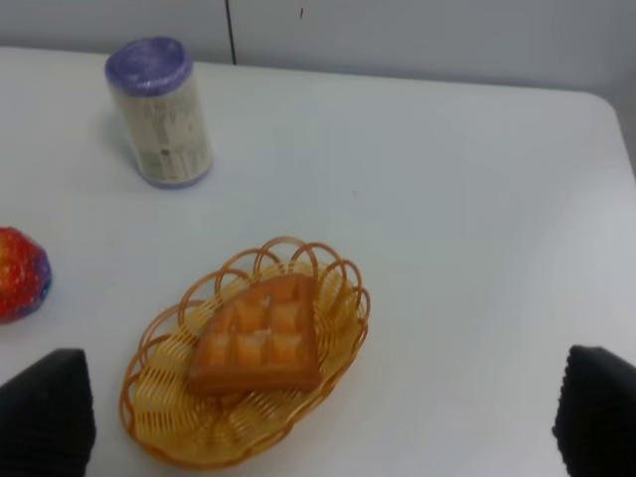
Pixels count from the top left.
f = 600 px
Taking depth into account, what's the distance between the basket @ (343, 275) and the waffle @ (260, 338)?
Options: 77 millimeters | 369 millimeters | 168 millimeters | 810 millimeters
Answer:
77 millimeters
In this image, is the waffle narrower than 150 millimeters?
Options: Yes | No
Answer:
Yes
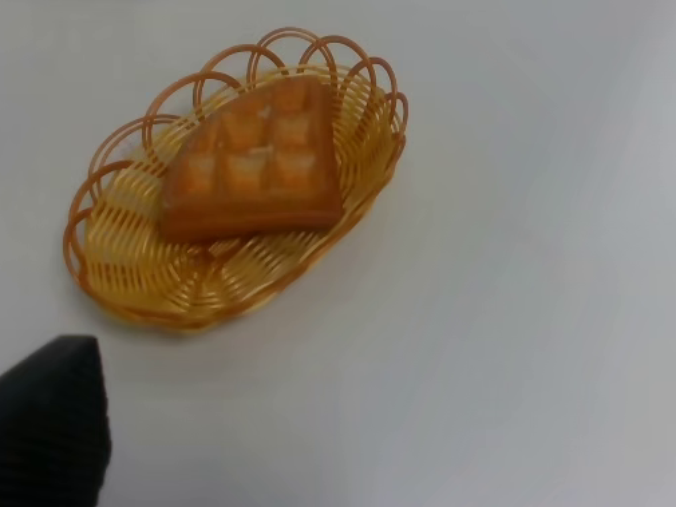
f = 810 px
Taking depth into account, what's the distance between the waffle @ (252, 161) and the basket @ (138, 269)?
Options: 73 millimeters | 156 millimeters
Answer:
73 millimeters
